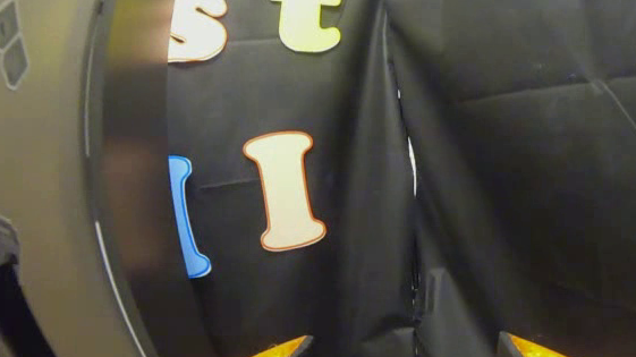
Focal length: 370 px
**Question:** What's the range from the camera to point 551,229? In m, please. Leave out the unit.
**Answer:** 0.484

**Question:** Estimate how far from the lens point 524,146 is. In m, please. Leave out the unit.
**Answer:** 0.516

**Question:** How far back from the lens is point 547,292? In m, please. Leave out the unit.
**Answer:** 0.506

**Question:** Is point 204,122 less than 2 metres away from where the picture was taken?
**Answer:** yes

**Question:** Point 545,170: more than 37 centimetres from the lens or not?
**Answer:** yes

